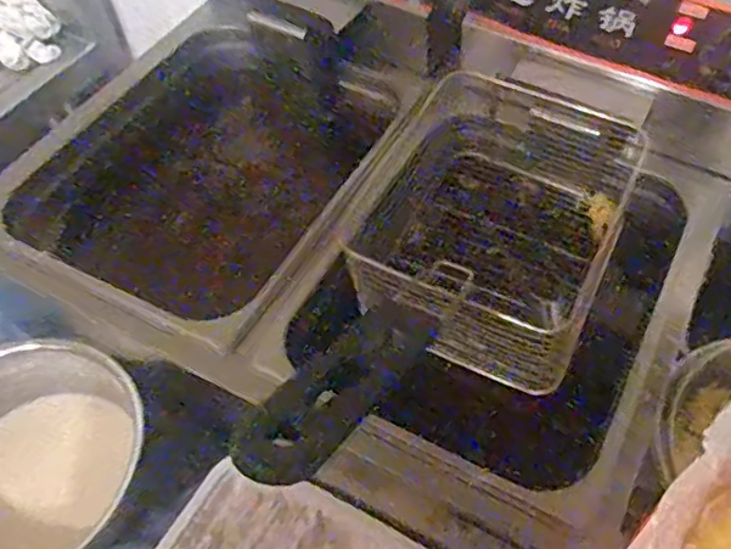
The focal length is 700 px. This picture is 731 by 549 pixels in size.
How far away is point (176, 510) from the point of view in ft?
1.989

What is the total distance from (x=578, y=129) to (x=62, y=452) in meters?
0.516

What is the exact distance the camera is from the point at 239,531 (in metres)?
0.602

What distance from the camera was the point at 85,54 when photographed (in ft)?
3.462

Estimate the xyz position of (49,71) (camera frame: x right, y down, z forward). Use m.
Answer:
(-0.437, -0.290, 1.039)

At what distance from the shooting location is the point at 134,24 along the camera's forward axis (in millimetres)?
1071

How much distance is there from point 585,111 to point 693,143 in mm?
97

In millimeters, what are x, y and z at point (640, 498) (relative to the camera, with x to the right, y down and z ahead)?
(224, 180, 551)

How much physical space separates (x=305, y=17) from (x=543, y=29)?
22.3cm

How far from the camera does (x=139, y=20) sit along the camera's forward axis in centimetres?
106.9

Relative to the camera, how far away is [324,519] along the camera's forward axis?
0.613 meters

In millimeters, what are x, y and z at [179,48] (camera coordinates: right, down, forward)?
(-180, -227, 715)

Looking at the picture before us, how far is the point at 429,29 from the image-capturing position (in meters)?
0.653

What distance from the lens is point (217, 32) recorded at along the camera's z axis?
72.0 centimetres

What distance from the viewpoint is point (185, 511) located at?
0.601 meters
